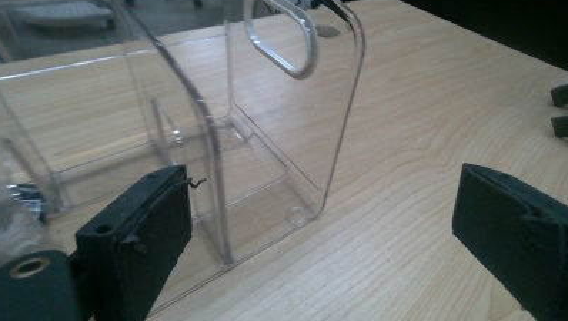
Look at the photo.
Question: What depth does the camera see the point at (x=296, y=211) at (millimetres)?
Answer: roughly 238 mm

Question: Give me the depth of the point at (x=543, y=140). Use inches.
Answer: roughly 13.0 in

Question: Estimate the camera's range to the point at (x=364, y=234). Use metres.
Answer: roughly 0.229 m

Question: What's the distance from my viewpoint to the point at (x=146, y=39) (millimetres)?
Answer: roughly 156 mm

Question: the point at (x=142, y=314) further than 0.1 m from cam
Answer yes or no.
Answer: no

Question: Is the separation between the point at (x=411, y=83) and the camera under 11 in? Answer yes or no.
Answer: no

